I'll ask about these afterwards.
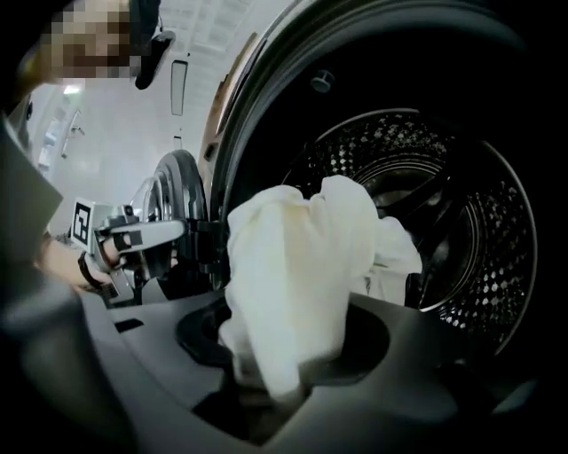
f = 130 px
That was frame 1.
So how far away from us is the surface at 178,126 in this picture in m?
Around 2.34 m

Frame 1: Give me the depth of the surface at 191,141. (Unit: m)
Around 3.12 m

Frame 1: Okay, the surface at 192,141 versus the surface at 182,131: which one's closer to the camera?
The surface at 182,131

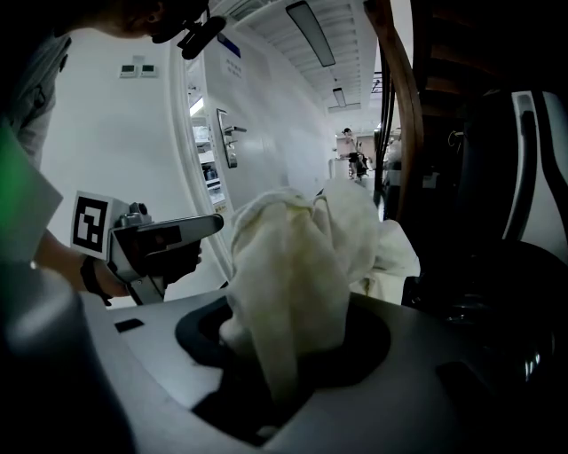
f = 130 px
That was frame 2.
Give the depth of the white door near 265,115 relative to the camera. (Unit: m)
Around 1.01 m

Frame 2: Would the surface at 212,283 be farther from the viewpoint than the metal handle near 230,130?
Yes

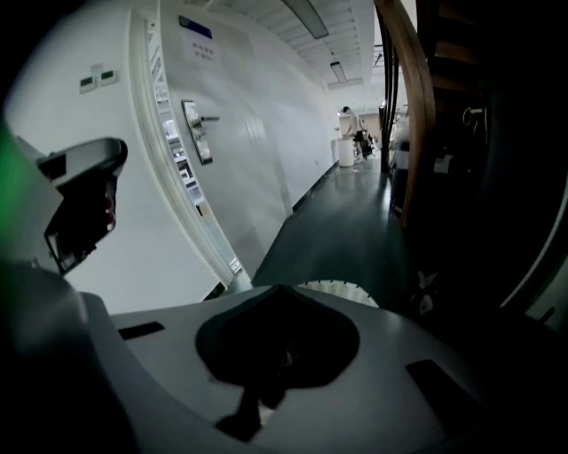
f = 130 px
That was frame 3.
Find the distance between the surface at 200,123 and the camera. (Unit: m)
Around 0.50 m

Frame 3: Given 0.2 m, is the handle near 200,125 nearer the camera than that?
No

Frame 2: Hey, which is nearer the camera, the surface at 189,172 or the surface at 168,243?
The surface at 168,243

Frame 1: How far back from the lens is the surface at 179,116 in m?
Around 2.01 m

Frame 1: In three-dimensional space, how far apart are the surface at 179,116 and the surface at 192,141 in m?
Around 1.26 m

